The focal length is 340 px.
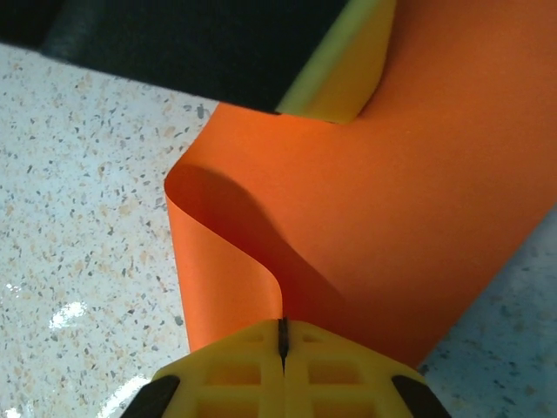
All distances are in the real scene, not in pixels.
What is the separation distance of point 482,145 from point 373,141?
0.086 feet

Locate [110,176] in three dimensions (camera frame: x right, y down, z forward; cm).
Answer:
(-6.7, -1.4, 13.5)

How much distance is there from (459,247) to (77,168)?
14.6cm

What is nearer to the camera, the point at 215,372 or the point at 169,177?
the point at 215,372

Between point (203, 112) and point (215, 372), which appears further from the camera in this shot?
point (203, 112)

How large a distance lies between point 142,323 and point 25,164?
0.097 m

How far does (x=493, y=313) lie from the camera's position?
0.084m

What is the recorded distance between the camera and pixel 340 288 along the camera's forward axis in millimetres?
97

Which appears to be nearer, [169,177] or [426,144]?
[426,144]

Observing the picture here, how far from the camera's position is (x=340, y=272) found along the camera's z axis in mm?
97

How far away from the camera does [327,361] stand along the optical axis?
6.9cm

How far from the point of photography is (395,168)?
9.1 cm

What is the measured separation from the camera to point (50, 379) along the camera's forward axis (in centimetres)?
15.1

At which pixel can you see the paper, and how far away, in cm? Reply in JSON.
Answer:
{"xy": [418, 200], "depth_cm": 8.8}

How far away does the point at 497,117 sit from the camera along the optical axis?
8.1 cm

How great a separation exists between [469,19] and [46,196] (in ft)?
0.561

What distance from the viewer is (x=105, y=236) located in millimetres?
137

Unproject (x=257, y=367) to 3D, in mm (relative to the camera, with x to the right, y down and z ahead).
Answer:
(-5, 31, 69)
